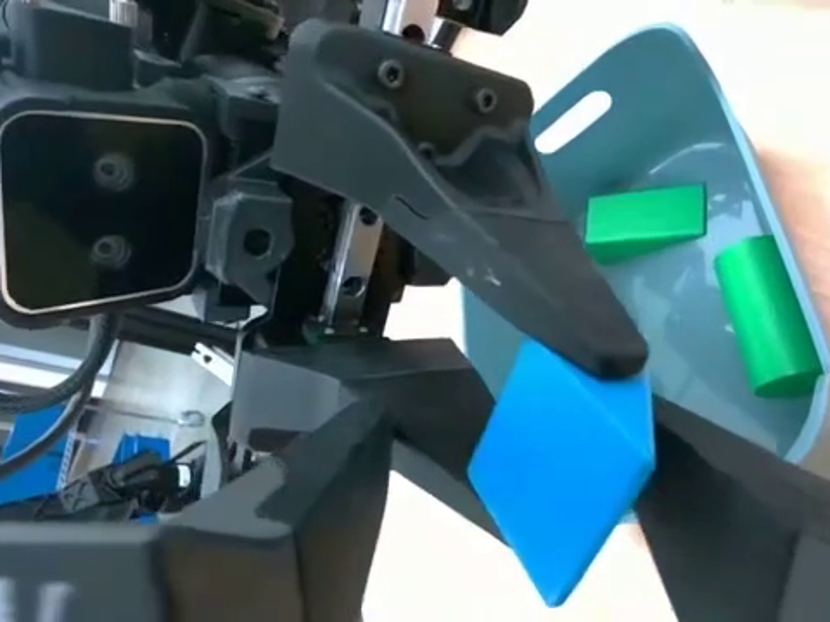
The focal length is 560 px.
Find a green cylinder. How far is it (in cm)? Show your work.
Position in the image: (753, 279)
Endpoints: (744, 241), (792, 396)
Span in pixels = √((792 − 744)² + (396 − 241)²) = 162 px
Physical span ≈ 6.4 cm
Distance = focal length × physical span / span in pixels = 560 × 6.4 / 162 = 22.1 cm
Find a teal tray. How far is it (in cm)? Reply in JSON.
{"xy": [664, 139], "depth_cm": 28.4}
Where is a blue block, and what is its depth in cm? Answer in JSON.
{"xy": [561, 467], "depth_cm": 7.9}
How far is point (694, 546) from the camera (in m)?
0.08
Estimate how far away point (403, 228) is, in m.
0.10
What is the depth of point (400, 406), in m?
0.12
